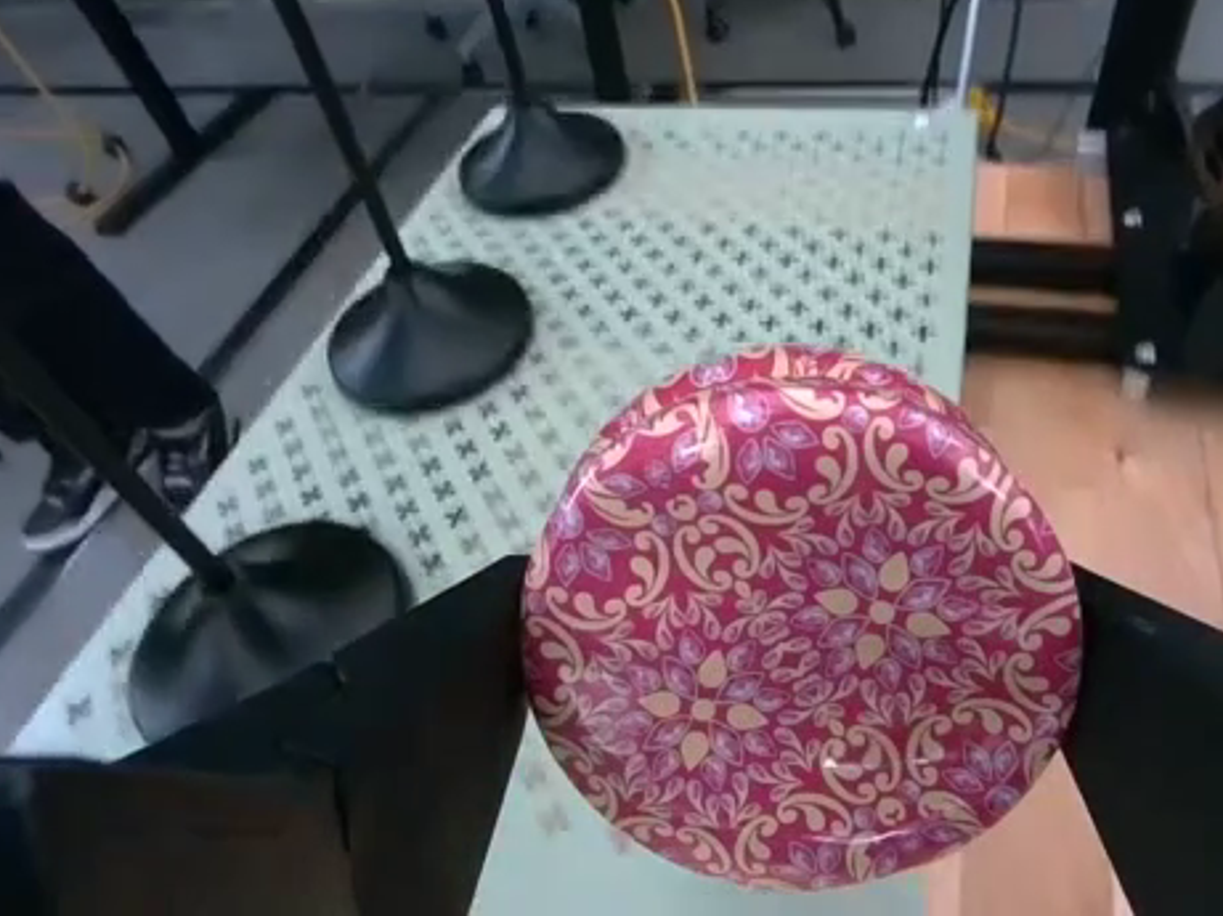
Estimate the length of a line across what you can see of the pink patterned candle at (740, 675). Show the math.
Physical size ≈ 5.8 cm
Endpoints: (593, 802), (997, 455)
Apparent size = √((997 - 593)² + (802 - 455)²) = 533 px
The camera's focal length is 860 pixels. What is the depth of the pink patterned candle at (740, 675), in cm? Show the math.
Depth = focal length × physical size / apparent size = 860 × 5.8 / 533 = 9.4 cm
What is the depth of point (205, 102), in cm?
271.9
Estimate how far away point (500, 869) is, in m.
0.18
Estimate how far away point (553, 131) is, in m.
0.34
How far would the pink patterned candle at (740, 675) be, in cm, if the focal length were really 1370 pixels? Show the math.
Depth = focal length × physical size / apparent size = 1370 × 5.8 / 533 = 14.9 cm
